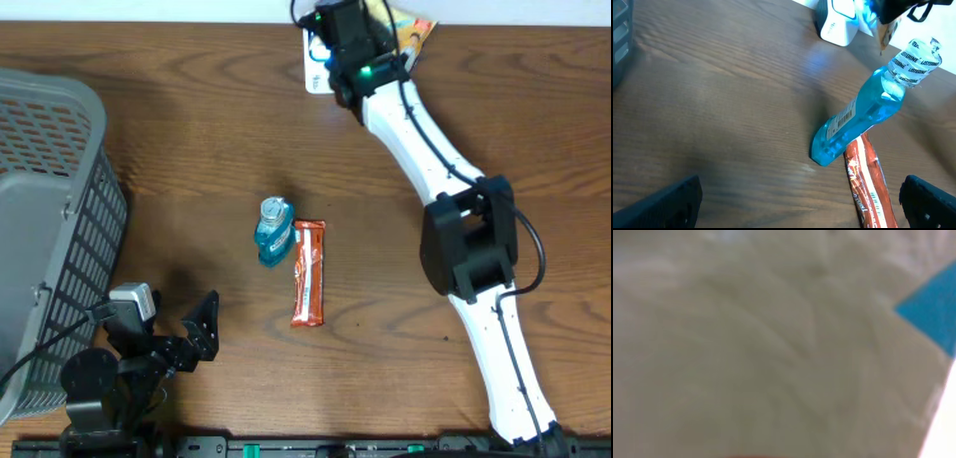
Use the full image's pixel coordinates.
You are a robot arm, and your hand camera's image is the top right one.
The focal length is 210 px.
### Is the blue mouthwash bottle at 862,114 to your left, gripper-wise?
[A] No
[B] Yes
A

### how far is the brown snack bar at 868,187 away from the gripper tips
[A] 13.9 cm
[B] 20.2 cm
B

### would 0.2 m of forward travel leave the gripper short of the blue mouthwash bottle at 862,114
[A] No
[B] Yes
A

